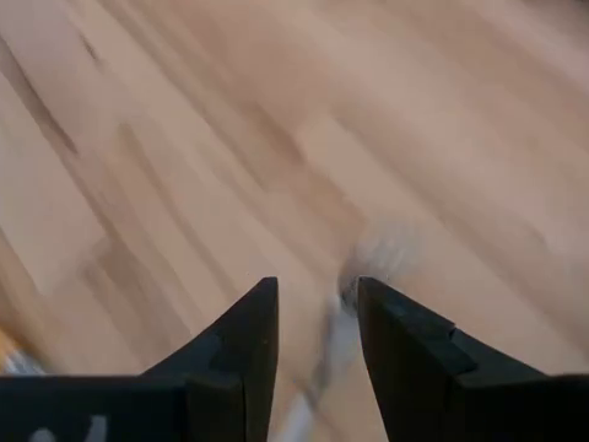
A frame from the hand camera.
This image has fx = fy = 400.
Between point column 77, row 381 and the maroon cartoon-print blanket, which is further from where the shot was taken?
no maroon cartoon-print blanket in view

